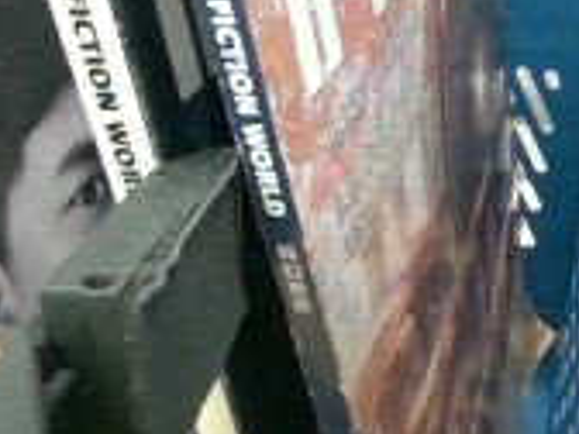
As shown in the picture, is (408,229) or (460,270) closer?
(408,229)

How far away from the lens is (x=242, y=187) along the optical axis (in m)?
0.086

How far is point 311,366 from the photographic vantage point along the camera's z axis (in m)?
0.095

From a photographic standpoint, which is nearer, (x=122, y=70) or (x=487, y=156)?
(x=122, y=70)

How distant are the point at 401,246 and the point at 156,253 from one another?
77 millimetres

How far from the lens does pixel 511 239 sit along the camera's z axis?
272mm

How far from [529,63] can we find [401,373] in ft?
0.554

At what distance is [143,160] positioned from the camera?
0.080 meters

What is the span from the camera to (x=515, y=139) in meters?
0.284

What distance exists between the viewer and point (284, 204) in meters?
0.082

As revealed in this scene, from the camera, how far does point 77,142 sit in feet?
0.718

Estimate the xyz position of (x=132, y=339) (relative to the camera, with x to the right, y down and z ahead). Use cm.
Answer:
(-1.2, 1.0, 6.6)

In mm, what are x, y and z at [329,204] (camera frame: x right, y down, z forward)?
(5, -2, 94)

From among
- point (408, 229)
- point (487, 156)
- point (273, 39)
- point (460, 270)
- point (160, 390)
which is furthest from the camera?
point (487, 156)

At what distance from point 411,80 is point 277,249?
0.071m

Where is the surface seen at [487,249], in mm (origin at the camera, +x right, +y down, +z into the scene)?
(59, 10, 219)

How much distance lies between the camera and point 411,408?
0.483 ft

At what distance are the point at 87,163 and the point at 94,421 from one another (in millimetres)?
162

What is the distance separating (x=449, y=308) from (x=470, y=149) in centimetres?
4.7

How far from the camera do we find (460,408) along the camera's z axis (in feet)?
0.602

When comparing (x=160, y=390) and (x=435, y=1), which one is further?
(x=435, y=1)

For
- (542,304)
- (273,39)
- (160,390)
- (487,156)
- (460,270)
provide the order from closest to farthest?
(160,390), (273,39), (460,270), (487,156), (542,304)

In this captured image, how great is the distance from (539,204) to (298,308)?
0.235 metres
